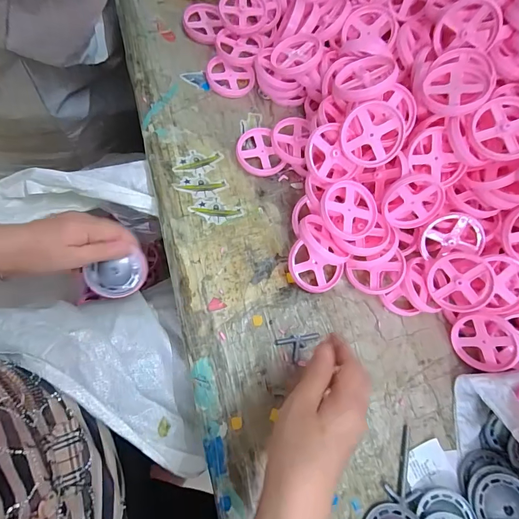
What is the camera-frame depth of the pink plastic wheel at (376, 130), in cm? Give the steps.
Edges: (372, 101), (372, 168)
True size across the line of sight: about 7.2 cm
Size in the image = 168 - 101 = 67 px
Focal length: about 340 px
Depth = focal length * true size / size in the image = 340 * 7.2 / 67 = 36.5 cm
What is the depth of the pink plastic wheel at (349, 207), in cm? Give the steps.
Edges: (349, 180), (349, 241)
True size across the line of sight: about 6.6 cm
Size in the image = 241 - 180 = 61 px
Depth = focal length * true size / size in the image = 340 * 6.6 / 61 = 36.8 cm
